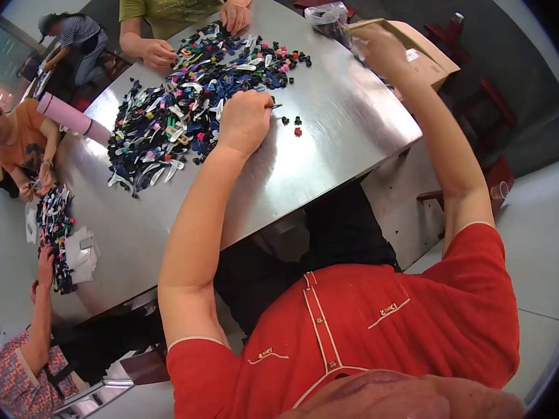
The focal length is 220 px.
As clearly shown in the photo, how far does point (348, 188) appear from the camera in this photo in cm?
49.7

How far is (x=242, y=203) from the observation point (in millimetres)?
368

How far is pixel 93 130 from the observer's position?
46.6 cm

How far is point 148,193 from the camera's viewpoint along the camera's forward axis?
39.6 cm

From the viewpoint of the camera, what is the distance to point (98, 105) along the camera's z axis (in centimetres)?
48.4

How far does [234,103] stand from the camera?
29.5 centimetres

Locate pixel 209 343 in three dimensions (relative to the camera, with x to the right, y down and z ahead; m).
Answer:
(-0.084, 0.164, 0.215)

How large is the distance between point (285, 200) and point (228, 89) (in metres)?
0.26

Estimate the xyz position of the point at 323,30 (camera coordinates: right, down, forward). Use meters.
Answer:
(0.119, -0.454, 0.396)

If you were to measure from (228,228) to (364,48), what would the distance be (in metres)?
0.40

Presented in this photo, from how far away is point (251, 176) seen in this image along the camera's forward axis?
1.230 ft

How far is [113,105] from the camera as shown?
45.4 centimetres

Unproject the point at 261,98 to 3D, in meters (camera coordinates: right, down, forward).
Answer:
(-0.026, -0.171, 0.300)

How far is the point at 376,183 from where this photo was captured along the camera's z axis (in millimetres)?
1175
